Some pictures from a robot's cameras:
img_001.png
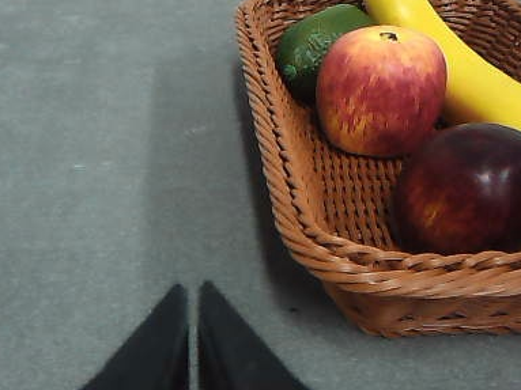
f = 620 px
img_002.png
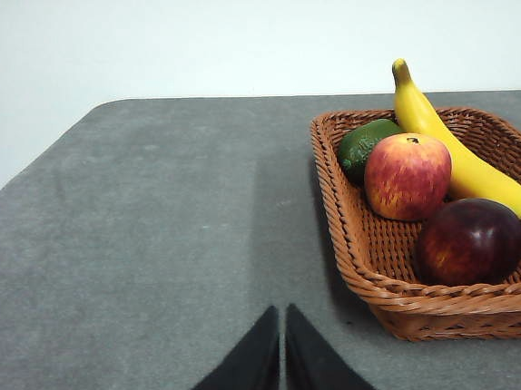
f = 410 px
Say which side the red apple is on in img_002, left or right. right
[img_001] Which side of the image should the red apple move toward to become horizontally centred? left
